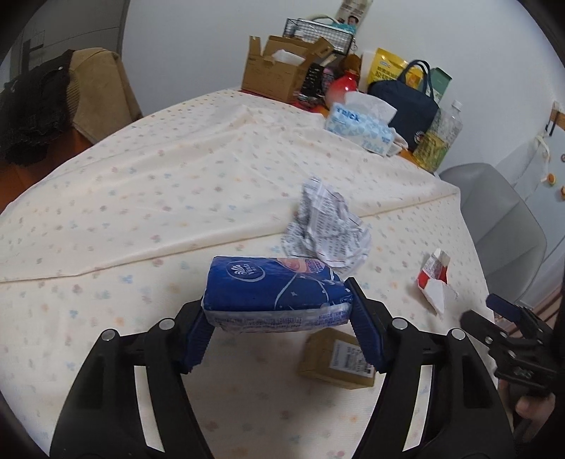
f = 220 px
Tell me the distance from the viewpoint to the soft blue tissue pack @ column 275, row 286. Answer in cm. 9.5
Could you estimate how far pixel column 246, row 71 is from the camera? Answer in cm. 48.3
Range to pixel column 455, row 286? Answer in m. 0.218
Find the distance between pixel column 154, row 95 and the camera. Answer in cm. 100.3
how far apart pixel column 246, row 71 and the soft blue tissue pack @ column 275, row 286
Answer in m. 0.606
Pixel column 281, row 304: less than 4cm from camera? Nope
